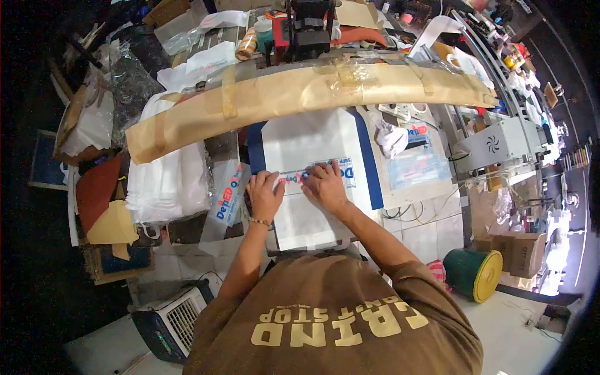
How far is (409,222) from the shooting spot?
130.3 centimetres

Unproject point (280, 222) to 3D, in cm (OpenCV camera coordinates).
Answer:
(-8.9, 9.9, 54.9)

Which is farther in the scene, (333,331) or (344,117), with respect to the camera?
(344,117)

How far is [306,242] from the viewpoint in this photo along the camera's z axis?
55.1 centimetres

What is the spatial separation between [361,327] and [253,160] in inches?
20.46

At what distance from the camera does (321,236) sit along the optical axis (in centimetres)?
55.3

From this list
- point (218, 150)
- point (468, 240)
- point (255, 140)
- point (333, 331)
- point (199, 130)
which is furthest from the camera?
point (468, 240)

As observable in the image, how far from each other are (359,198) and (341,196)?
0.10 m

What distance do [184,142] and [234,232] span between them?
58.9 centimetres

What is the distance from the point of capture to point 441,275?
119.5cm

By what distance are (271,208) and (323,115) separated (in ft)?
1.09

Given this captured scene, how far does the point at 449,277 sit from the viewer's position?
1289 mm

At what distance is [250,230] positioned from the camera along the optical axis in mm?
456

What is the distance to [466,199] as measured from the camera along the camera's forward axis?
1.37 metres

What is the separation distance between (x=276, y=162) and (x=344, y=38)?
0.76 meters

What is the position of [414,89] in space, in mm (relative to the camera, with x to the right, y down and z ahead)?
(91, -87, 135)

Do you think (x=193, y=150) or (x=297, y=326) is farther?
(x=193, y=150)

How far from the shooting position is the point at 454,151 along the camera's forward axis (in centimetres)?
75.8

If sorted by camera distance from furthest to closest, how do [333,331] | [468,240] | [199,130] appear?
1. [468,240]
2. [333,331]
3. [199,130]

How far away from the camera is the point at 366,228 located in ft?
1.48

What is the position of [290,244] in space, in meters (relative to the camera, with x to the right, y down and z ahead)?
(-0.060, 0.164, 0.546)

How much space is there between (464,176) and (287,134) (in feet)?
3.04

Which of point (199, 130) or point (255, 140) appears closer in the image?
point (199, 130)
